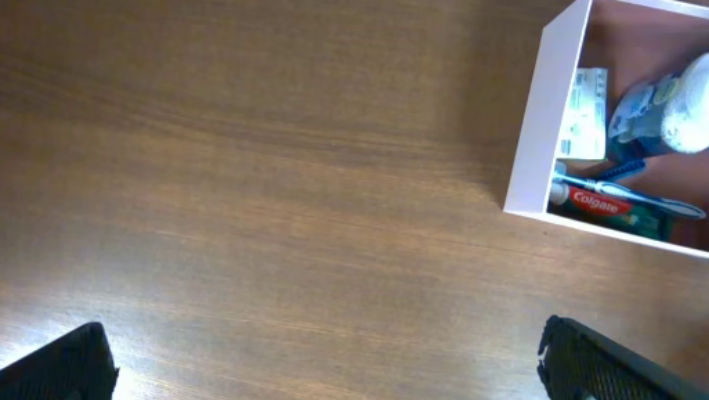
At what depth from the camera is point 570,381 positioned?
0.088m

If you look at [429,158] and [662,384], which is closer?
[662,384]

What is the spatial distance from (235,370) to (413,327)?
184 mm

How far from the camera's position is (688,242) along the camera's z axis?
17.71 inches

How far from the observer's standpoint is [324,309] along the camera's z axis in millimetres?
451

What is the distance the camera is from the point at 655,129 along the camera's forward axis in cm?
37.0

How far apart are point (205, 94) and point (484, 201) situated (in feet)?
0.997

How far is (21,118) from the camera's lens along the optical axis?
1.490ft

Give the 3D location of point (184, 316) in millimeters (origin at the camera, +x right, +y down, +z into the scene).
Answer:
(-173, 118, 451)

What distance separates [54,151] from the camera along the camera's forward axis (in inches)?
17.86

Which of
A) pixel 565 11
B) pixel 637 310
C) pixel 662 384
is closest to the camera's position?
pixel 662 384

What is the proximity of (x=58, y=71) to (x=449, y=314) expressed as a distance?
1.569ft

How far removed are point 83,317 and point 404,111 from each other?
0.391 m

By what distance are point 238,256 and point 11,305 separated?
24.5cm

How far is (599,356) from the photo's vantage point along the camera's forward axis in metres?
0.079

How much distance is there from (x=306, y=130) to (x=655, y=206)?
35.2cm

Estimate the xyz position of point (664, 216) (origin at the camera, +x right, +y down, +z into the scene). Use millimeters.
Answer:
(303, 16, 450)

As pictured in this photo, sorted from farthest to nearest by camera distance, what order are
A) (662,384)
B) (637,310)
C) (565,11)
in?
(637,310) → (565,11) → (662,384)

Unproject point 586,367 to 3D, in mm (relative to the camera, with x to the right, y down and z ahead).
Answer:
(41, 30, 82)

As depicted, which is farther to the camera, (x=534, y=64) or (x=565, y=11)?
(x=534, y=64)

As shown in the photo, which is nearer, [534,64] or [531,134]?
[531,134]

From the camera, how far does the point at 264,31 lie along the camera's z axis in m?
0.456

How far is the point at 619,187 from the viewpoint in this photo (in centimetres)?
44.6
